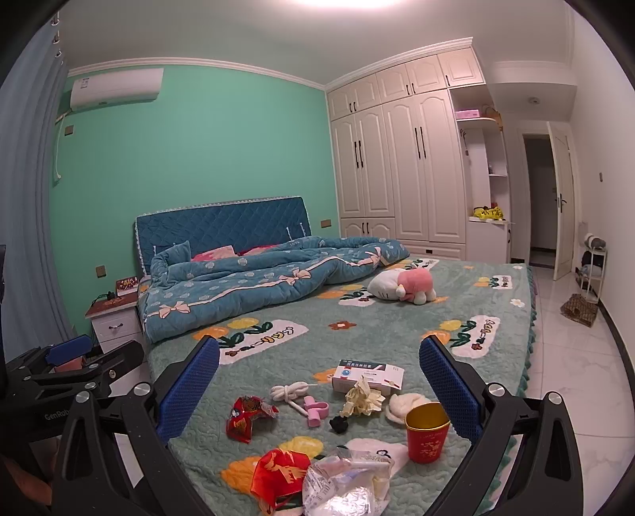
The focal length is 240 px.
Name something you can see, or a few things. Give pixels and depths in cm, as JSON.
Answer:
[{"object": "bed", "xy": [496, 337], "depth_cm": 52.3}]

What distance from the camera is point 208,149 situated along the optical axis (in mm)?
1930

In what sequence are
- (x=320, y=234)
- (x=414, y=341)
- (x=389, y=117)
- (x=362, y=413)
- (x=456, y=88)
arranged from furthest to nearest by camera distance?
(x=320, y=234) > (x=389, y=117) > (x=456, y=88) > (x=414, y=341) > (x=362, y=413)

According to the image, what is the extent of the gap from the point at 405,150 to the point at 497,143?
111.4cm

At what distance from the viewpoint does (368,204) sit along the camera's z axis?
2782 mm

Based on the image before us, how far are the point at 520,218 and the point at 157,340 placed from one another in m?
4.14

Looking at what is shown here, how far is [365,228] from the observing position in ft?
9.49

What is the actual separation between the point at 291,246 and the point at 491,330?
5.330 ft

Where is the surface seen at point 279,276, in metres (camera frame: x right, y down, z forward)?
(-0.179, 0.034, 1.191)

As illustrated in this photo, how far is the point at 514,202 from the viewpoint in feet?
8.55

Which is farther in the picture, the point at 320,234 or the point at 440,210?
the point at 320,234

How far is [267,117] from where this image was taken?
2.28m

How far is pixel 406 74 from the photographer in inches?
74.60

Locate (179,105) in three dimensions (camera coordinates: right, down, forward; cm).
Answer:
(-127.8, -152.6, 163.1)

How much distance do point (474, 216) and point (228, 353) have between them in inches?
93.00

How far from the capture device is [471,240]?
196.9cm

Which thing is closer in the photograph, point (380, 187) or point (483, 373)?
point (483, 373)

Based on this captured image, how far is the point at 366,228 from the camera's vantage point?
289.1cm
